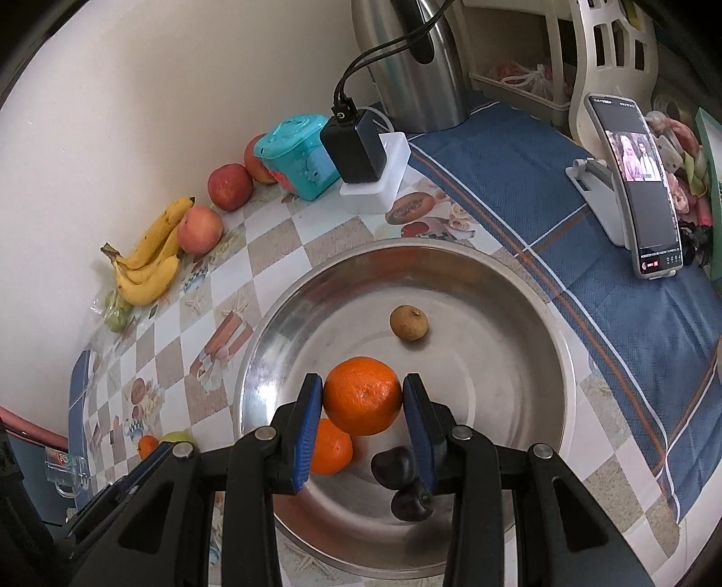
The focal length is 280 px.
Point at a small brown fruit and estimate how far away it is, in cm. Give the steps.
Position in the image: (409, 323)
Endpoints: (391, 314), (426, 332)
Size in the image = √((426 - 391)² + (332 - 314)²) = 39 px
Physical size ≈ 2.7 cm
Distance from the camera = focal length × physical size / size in the image = 280 × 2.7 / 39 = 19.4 cm
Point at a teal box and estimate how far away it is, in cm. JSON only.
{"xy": [292, 151], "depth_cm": 25.3}
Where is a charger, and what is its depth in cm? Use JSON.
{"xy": [349, 135], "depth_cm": 20.0}
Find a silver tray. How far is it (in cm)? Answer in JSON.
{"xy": [492, 355], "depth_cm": 17.4}
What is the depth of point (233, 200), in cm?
36.0
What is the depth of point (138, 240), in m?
0.409
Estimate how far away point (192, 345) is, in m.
0.288
